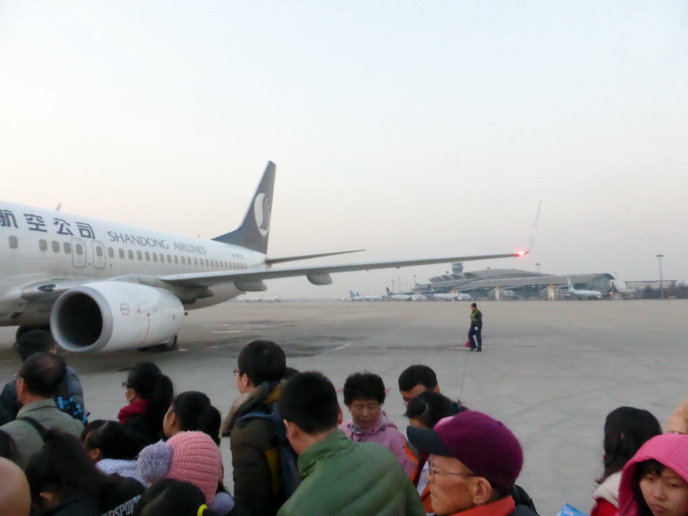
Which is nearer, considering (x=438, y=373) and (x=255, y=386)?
(x=255, y=386)

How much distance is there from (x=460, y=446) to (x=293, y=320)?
22.9m

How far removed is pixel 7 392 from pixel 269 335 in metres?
11.8

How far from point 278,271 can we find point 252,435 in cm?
964

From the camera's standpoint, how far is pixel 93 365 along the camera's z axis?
9.46 meters

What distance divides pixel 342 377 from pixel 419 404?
5.21m

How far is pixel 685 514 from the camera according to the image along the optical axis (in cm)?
155

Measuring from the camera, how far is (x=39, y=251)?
29.8 ft

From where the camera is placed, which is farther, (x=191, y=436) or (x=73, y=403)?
(x=73, y=403)

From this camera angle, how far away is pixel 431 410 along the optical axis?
2.52 meters

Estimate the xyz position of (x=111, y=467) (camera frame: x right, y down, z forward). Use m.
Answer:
(-1.01, 0.91, 2.14)

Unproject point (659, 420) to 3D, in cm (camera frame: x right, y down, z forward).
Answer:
(332, 171, 518)

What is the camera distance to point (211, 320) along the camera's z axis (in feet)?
81.7

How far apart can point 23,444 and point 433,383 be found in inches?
93.9

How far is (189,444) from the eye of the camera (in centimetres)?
195

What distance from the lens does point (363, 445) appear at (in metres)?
1.67

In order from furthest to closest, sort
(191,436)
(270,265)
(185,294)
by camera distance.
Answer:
(270,265), (185,294), (191,436)

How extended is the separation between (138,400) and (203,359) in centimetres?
727

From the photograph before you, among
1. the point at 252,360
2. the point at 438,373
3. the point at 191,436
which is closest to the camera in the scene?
the point at 191,436

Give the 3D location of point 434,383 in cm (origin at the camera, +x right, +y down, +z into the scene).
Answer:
(63, 87, 341)

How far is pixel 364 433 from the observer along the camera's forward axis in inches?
110

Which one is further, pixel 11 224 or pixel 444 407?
pixel 11 224

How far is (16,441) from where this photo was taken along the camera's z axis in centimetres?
235
